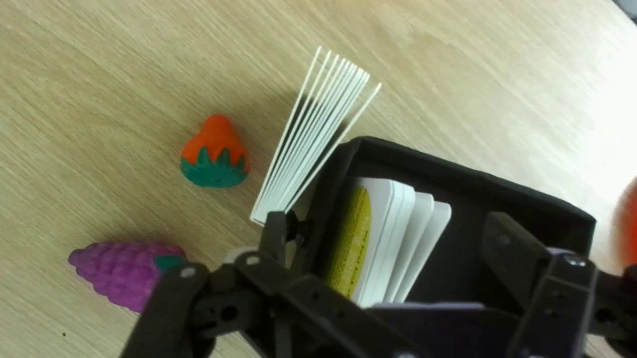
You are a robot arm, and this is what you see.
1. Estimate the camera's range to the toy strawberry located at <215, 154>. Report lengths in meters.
It's about 0.220 m away.
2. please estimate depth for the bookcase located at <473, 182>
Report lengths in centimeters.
About 24.0 cm from the camera.
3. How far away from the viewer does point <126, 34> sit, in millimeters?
About 256 mm.
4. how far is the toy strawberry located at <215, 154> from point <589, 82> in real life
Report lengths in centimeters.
Roughly 30.1 cm in a straight line.
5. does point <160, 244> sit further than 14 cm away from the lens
Yes.
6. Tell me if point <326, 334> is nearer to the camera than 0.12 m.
Yes.
